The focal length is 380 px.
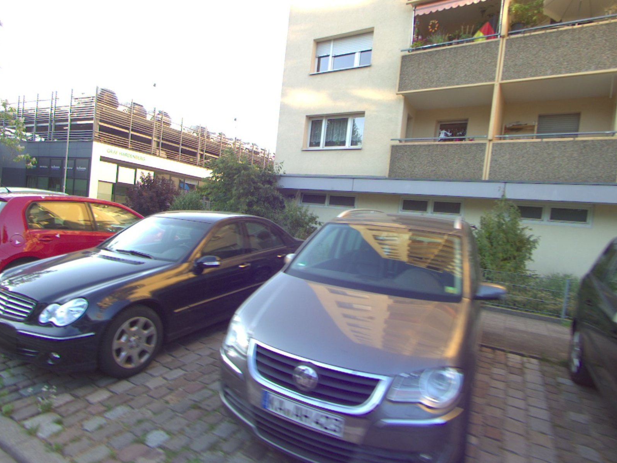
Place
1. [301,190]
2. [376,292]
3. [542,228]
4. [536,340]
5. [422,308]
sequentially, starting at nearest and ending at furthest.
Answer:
[422,308]
[376,292]
[536,340]
[542,228]
[301,190]

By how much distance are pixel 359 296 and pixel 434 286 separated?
0.71m

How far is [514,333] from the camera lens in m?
5.88

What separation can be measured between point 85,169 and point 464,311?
3222cm

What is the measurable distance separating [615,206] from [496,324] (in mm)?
6149

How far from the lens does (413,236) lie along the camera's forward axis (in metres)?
3.51

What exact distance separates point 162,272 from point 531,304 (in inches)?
278

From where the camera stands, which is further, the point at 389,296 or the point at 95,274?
the point at 95,274

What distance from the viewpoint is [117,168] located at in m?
30.1

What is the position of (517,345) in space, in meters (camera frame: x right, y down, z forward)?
(2.82, 1.48, 5.26)

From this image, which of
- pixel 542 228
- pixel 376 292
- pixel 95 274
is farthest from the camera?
pixel 542 228

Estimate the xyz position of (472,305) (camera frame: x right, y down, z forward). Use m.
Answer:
(1.18, 0.51, 2.79)

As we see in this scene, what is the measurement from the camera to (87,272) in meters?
3.43

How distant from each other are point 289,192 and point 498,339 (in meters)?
10.6

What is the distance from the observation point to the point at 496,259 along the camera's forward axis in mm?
8378

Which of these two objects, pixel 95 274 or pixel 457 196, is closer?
pixel 95 274

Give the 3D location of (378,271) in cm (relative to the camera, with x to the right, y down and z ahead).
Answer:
(78, 43, 433)

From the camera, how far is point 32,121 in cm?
3478

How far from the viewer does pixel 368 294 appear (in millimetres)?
2893

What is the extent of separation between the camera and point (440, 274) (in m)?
4.02

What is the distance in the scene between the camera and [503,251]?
26.6 ft

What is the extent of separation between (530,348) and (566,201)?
20.2 ft

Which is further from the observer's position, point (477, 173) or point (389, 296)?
point (477, 173)
